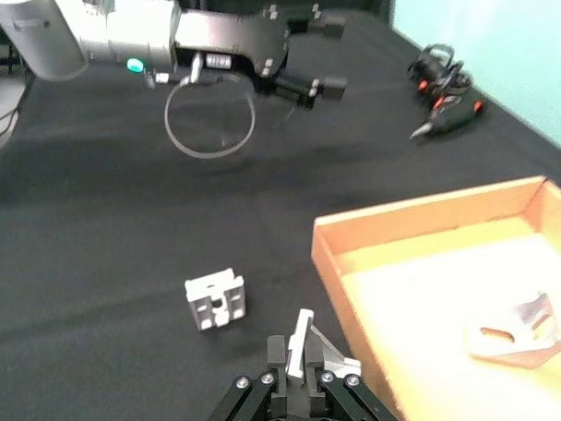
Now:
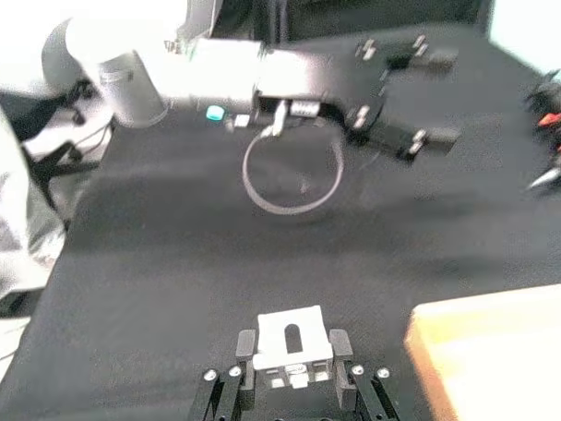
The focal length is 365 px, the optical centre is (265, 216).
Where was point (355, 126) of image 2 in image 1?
[263, 73]
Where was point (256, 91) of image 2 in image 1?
[174, 43]
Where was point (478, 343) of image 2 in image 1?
[367, 252]
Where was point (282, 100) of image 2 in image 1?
[198, 52]
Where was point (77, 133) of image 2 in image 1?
out of view
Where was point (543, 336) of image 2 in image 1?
[414, 243]
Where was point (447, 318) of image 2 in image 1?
[340, 228]
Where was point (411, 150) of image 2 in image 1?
[309, 93]
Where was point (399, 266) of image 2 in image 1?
[306, 201]
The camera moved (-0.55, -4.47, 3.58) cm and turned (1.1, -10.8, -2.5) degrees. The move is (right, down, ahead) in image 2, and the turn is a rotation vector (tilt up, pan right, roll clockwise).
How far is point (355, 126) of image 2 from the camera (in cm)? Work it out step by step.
In image 1: (263, 73)
Lens distortion: small
With the camera's turn undone = (263, 73) rotated by (-1.1, 10.8, 2.5) degrees = (339, 80)
Shift in y = 80 - 126 = -46 px
Pixels from centre = 80 - 216 = -136 px
Depth = (focal length × move down - pixels from centre × move ahead) / shift = (365 × (-4.47) - (-136) × 3.58) / (-46) = (-1631.55 - (-486.88)) / (-46) = -1144.67 / (-46) = 24.9 cm
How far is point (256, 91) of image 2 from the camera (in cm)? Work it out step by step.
In image 1: (174, 43)
Lens distortion: small
With the camera's turn undone = (174, 43) rotated by (-1.1, 10.8, 2.5) degrees = (252, 54)
Shift in y = 54 - 91 = -37 px
Pixels from centre = 54 - 216 = -162 px
Depth = (focal length × move down - pixels from centre × move ahead) / shift = (365 × (-4.47) - (-162) × 3.58) / (-37) = (-1631.55 - (-579.96)) / (-37) = -1051.59 / (-37) = 28.4 cm
